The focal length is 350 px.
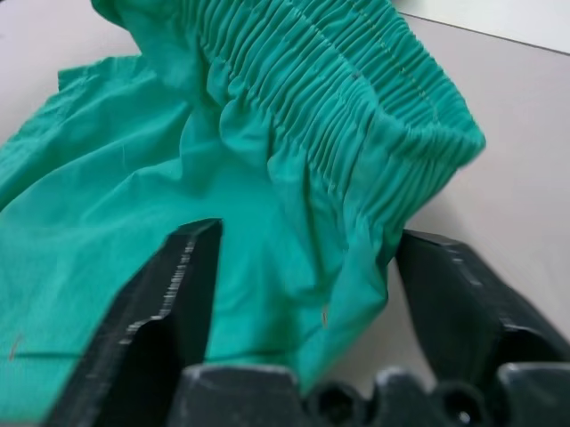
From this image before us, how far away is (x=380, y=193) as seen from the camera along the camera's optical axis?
0.277 ft

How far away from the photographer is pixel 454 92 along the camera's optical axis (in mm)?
91

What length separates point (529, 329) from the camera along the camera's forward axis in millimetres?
60

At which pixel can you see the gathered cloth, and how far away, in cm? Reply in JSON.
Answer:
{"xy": [356, 133], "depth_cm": 8.9}

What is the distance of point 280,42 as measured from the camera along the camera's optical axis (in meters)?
0.109

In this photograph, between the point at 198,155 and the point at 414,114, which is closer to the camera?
the point at 414,114

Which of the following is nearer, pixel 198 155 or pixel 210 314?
pixel 210 314

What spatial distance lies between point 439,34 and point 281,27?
0.162m

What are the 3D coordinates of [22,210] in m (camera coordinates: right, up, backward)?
(-0.143, 0.002, -0.193)

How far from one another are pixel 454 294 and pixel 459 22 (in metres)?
0.223

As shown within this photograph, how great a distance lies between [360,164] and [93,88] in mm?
246

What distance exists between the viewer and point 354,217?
0.091 meters

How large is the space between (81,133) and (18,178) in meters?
0.045

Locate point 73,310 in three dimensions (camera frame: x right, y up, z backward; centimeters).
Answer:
(-9.0, -4.2, -15.2)

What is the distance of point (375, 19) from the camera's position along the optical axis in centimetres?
10.3

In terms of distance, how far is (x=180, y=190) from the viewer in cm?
17.9

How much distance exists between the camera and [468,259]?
0.072 m

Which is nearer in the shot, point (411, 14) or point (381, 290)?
point (381, 290)
